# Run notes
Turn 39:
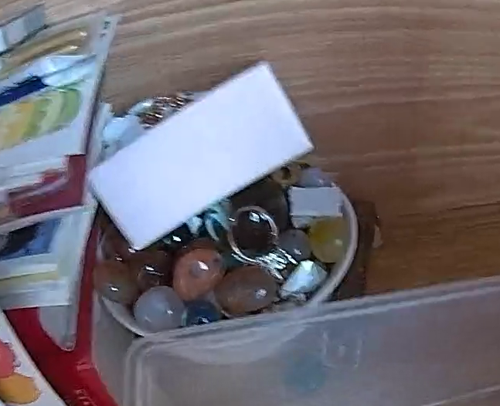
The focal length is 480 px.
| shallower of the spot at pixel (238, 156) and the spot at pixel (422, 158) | The spot at pixel (238, 156) |
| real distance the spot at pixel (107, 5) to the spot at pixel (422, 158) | 18cm |
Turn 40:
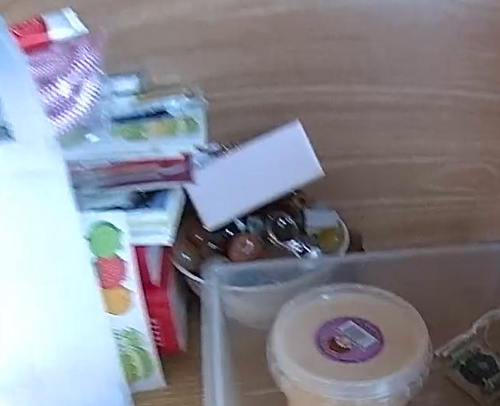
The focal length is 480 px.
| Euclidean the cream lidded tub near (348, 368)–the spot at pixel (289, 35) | 21cm |
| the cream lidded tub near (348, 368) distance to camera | 17cm |
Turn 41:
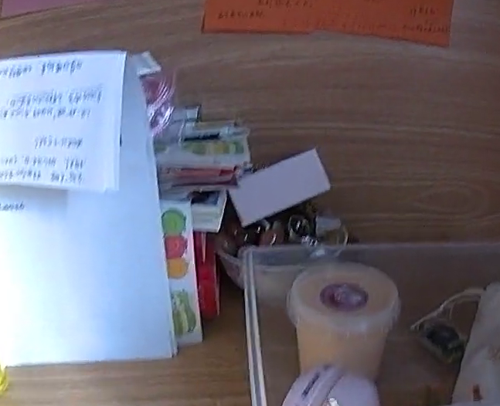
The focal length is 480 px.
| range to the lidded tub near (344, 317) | 25cm |
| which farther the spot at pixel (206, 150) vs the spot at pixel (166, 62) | The spot at pixel (166, 62) |
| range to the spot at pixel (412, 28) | 37cm |
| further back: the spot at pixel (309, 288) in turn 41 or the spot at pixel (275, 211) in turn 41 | The spot at pixel (275, 211) in turn 41 |
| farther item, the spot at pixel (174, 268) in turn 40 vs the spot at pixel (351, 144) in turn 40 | The spot at pixel (351, 144) in turn 40 |
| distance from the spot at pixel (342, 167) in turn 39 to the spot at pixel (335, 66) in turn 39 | 6cm |
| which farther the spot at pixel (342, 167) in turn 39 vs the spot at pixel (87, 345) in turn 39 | The spot at pixel (342, 167) in turn 39 |
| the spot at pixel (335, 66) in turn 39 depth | 21cm |
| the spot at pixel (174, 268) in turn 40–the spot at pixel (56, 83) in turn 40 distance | 12cm |
